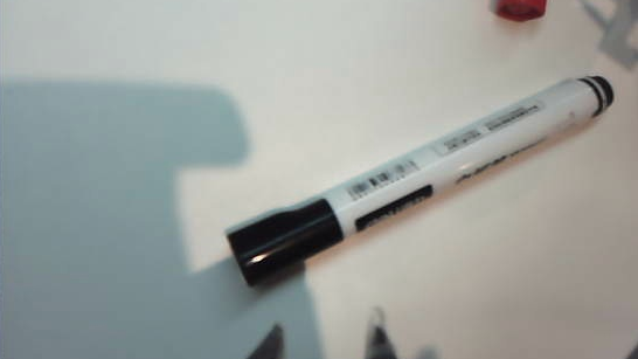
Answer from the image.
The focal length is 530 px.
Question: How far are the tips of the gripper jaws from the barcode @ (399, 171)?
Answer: 0.081 metres

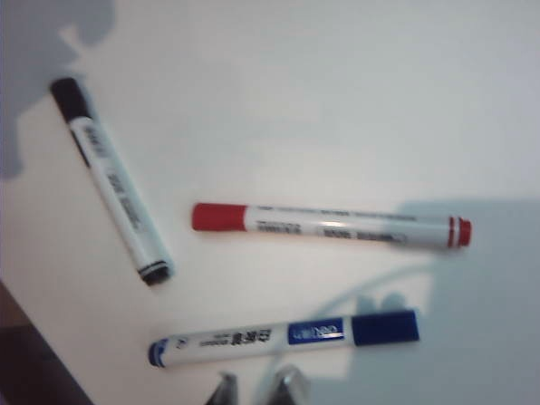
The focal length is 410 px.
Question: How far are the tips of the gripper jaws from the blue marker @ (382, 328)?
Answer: 0.119 metres

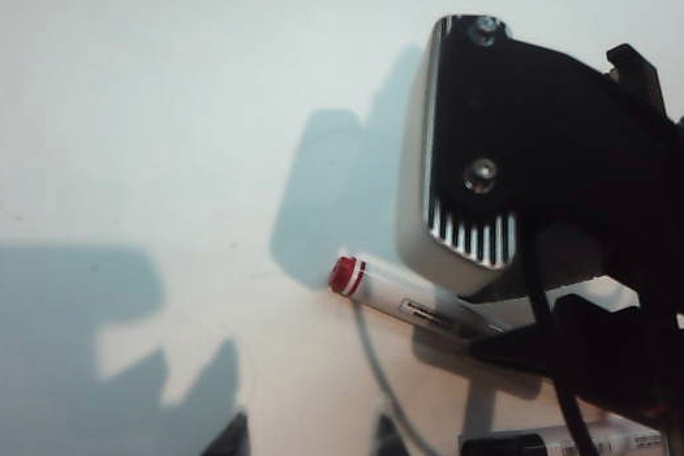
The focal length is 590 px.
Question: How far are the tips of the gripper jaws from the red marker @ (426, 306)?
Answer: 0.155 metres

